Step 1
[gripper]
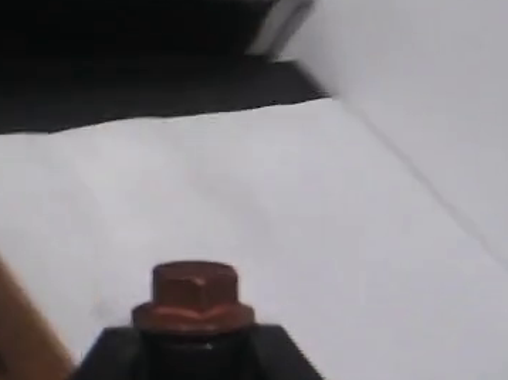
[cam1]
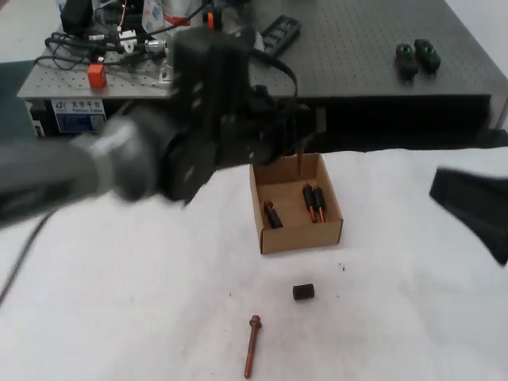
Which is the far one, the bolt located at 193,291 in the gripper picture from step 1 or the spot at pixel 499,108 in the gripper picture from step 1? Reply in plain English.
The spot at pixel 499,108 in the gripper picture from step 1 is further.
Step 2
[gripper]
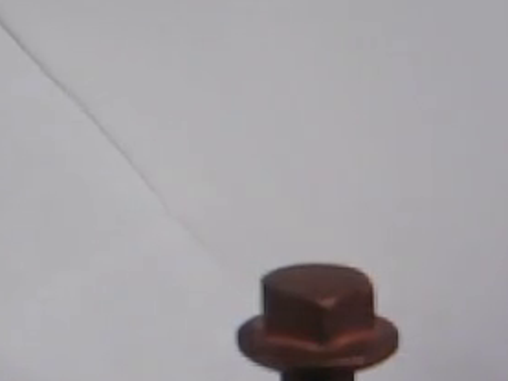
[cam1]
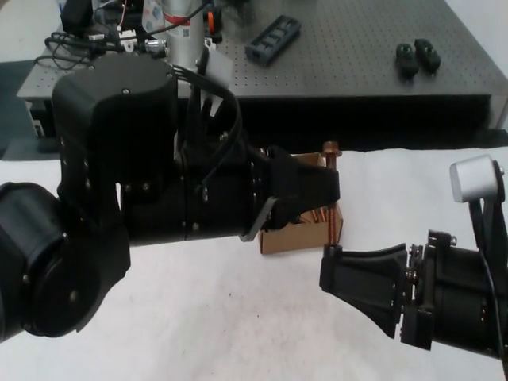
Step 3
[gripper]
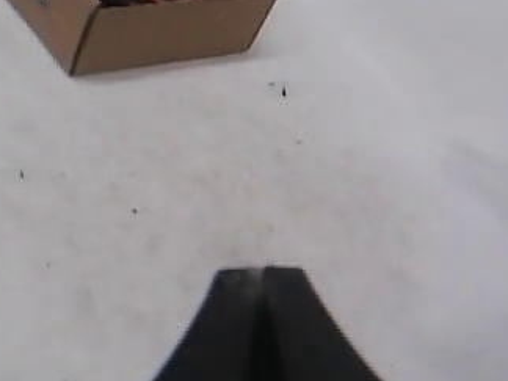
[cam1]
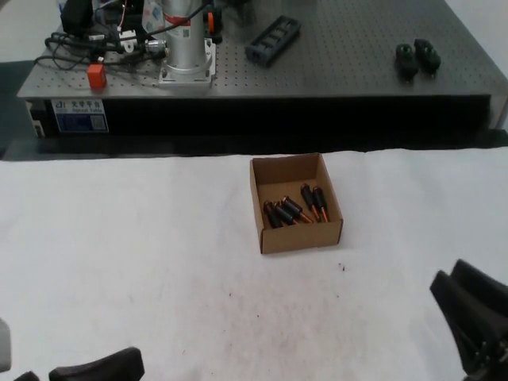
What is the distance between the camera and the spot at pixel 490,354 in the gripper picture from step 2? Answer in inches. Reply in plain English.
25.4 inches, roughly.
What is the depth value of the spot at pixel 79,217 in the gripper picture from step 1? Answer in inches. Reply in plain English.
About 13.4 inches from the camera.
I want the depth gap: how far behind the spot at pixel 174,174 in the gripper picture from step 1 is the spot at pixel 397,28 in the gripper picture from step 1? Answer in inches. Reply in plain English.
Depth difference is 8.7 inches.
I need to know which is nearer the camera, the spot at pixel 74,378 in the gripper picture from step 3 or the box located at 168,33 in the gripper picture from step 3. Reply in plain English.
The spot at pixel 74,378 in the gripper picture from step 3, by the look of it.
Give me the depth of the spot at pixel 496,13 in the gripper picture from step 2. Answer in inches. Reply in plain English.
I'd estimate 22.9 inches.
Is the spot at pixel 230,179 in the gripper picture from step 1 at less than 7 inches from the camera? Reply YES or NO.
NO
